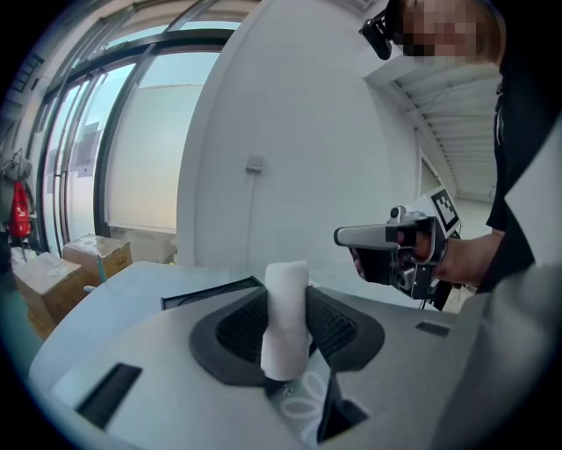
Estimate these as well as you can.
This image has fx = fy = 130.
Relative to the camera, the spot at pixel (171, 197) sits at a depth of 32.2in.
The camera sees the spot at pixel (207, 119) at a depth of 20.3in.
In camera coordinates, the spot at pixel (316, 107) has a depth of 26.4in.
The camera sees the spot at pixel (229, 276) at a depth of 19.0in.
